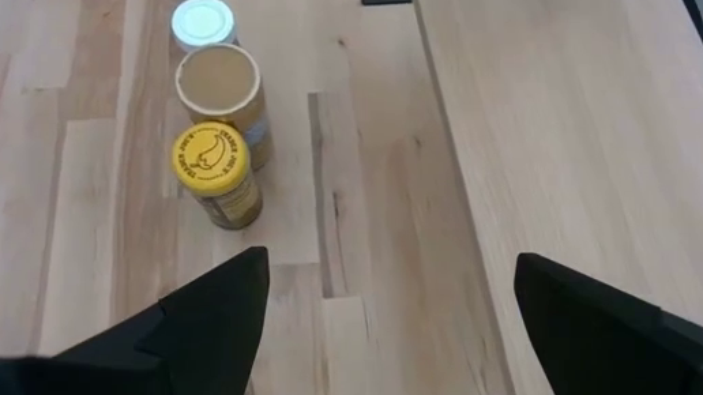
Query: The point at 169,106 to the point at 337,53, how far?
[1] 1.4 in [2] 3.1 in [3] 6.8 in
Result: 3
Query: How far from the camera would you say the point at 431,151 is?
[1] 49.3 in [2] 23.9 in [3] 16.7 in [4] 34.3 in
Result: 3
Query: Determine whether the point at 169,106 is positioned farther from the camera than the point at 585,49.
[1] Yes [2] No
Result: 1
